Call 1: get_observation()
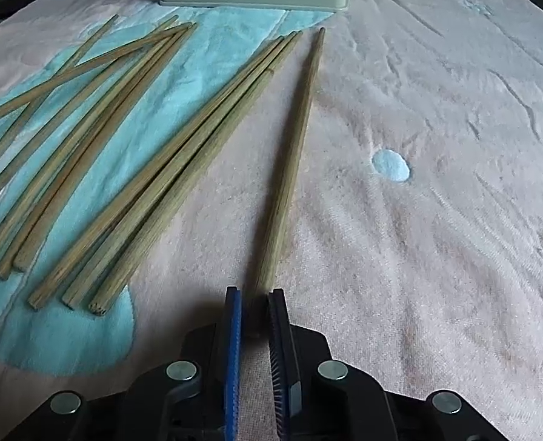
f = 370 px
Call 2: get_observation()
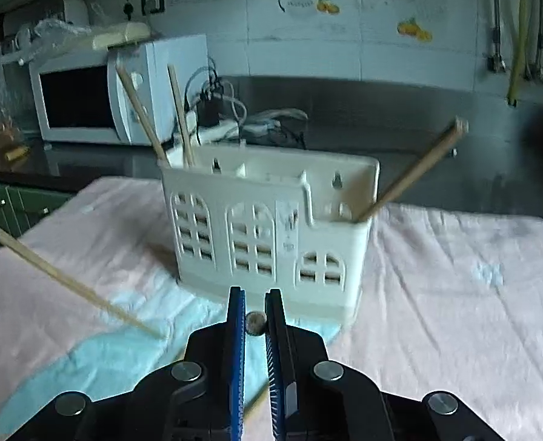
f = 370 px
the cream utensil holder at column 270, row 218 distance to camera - 12 inches
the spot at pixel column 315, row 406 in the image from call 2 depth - 3 inches
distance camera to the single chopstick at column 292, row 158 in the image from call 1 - 7 inches
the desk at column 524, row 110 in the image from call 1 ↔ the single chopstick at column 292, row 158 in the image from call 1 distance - 7 inches
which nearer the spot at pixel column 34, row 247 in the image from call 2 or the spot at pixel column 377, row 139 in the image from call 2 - the spot at pixel column 34, row 247 in the image from call 2
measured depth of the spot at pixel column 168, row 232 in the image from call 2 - 19 inches
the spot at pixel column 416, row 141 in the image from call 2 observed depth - 34 inches
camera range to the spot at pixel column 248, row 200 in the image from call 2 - 12 inches
